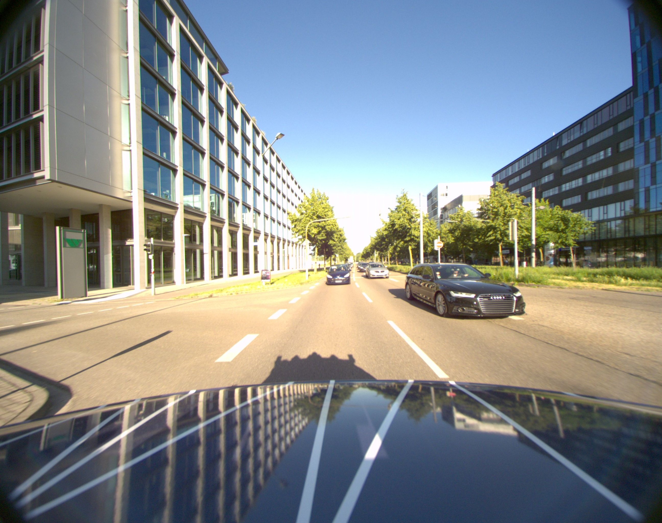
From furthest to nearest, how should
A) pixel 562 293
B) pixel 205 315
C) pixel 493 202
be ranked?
pixel 493 202 → pixel 562 293 → pixel 205 315

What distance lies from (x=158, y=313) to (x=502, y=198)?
1462 inches

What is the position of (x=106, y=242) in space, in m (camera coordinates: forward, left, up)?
(18.64, 18.13, 1.75)

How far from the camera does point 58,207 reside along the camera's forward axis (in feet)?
63.0

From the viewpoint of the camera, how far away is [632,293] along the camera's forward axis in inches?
385

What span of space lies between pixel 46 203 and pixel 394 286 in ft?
87.7

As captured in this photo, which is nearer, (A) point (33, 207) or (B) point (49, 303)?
(B) point (49, 303)

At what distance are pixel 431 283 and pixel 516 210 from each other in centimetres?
2820

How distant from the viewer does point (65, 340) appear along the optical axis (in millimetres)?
5671

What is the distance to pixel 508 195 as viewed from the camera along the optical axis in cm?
2782

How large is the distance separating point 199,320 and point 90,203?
63.1 feet

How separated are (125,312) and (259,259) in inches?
1359

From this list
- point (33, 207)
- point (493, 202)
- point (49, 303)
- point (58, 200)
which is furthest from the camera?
point (493, 202)

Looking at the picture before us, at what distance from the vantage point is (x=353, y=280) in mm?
21562

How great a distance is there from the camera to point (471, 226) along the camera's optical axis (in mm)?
37182

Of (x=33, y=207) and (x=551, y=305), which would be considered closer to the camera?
(x=551, y=305)

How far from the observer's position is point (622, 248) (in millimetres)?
37871

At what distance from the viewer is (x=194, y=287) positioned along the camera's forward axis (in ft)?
62.6

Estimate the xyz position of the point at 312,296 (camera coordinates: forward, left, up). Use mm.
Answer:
(12026, 1040, -1677)

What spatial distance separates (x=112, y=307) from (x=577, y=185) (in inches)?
2768

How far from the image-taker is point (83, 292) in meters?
13.9

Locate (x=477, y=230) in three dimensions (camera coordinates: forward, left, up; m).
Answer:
(32.33, -20.19, 4.59)

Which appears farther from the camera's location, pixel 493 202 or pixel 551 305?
pixel 493 202
